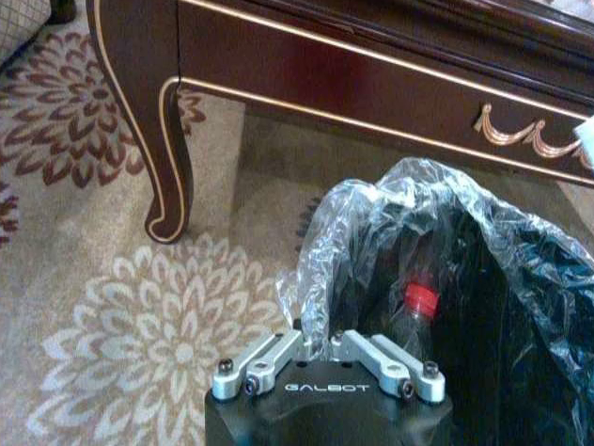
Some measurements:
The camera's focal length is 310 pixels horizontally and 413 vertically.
- sensor-to-surface at (16, 366) distance: 51.0 centimeters.
- camera range to the surface at (398, 40): 44.7 centimeters.
- the surface at (548, 304) camera range: 20.9 centimeters.
- lens-to-surface at (583, 98) distance: 50.6 centimeters.
- the surface at (159, 140) depth: 53.7 centimeters.
- camera range to the surface at (182, 345): 58.0 centimeters.
